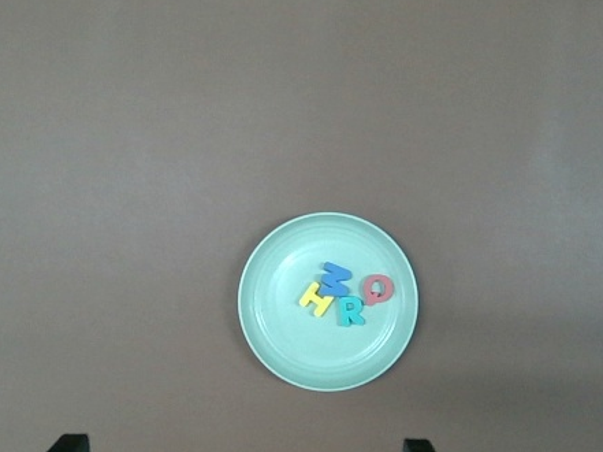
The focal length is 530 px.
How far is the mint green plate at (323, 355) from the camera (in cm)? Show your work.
Actual span ≈ 20.0 cm
Edge pixels: (328, 212), (328, 391)
Span in pixels = 391 - 212 = 179 px
Depth = focal length * actual span / span in pixels = 530 * 20.0 / 179 = 59.2 cm
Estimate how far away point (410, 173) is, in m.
0.609
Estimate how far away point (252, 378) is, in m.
0.623
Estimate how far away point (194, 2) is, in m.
0.617
